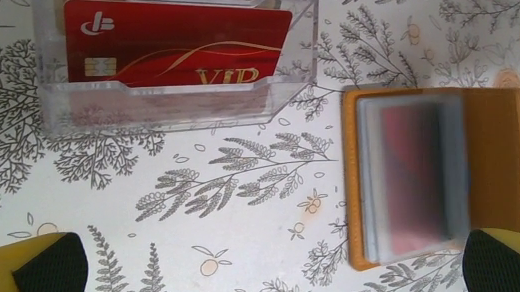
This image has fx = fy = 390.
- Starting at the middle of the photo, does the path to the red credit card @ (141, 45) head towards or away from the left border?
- towards
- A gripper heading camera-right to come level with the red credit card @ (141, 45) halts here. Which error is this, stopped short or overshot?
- overshot
